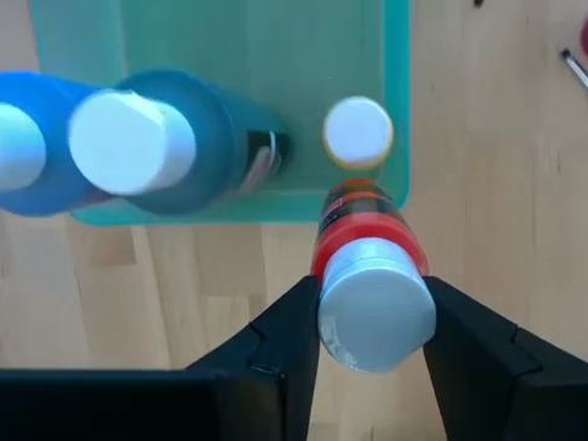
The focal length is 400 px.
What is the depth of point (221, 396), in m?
0.037
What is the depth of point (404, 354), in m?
0.089
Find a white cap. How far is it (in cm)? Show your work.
Location: (134, 148)
Edge pixels: (125, 195), (138, 94)
Size in the image = √((138 − 125)² + (195 − 94)²) = 102 px
True size ≈ 2.7 cm
Depth = focal length × true size / size in the image = 400 × 2.7 / 102 = 10.6 cm
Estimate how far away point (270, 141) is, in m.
0.182
